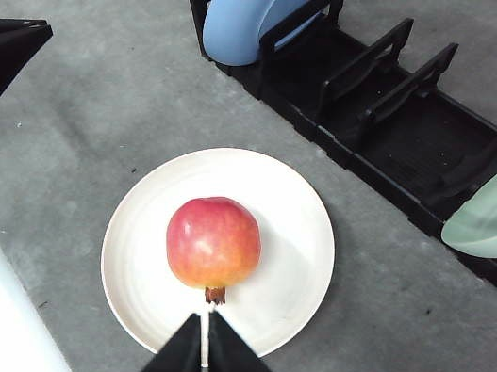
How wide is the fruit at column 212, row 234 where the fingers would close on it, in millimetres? About 76 mm
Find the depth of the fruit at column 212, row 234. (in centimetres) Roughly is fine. About 32 cm
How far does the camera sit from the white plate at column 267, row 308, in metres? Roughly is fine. About 0.36 m
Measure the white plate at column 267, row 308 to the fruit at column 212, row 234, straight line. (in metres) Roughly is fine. About 0.09 m
